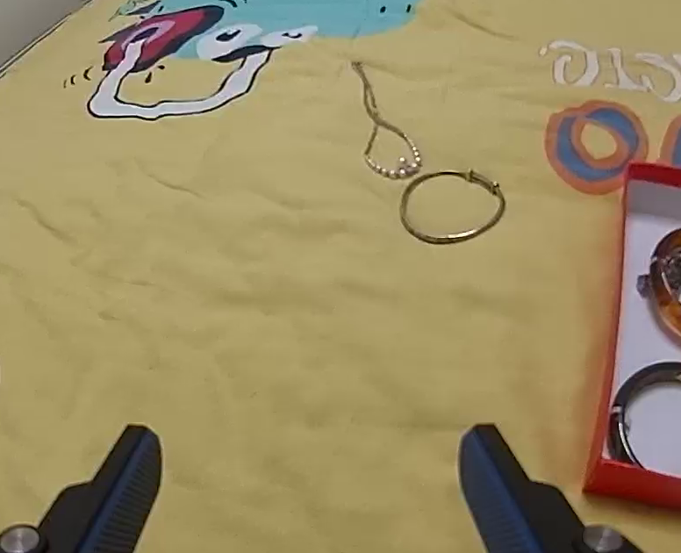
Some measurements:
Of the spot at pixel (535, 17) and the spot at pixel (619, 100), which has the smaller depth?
spot at pixel (619, 100)
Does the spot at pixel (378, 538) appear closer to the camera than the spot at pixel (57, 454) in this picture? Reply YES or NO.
YES
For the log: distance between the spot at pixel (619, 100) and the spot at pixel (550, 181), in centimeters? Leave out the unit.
13.7
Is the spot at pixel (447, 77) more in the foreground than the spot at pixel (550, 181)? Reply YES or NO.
NO
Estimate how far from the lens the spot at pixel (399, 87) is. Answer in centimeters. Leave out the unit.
45.5
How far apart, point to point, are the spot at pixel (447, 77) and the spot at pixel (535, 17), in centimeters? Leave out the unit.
18.6
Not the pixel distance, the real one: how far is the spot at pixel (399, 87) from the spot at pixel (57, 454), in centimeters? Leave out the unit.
39.5
